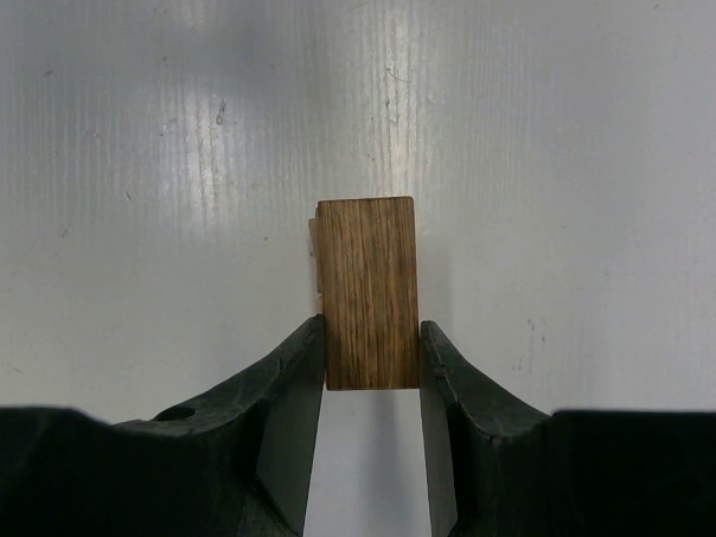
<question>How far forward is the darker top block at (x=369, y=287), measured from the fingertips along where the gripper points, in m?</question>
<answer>0.007</answer>
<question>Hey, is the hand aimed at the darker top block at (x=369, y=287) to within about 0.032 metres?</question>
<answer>yes</answer>
